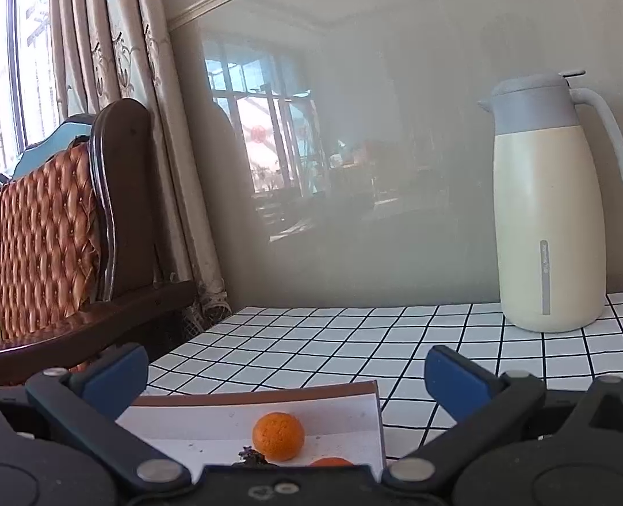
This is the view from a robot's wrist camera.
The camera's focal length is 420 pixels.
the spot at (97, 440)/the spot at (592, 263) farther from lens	The spot at (592, 263)
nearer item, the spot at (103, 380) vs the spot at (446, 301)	The spot at (103, 380)
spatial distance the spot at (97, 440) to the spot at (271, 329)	543mm
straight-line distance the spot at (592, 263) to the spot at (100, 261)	688mm
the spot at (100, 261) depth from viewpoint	638mm
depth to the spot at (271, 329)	598mm
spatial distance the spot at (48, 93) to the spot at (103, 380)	1477mm
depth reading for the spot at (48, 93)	1177mm
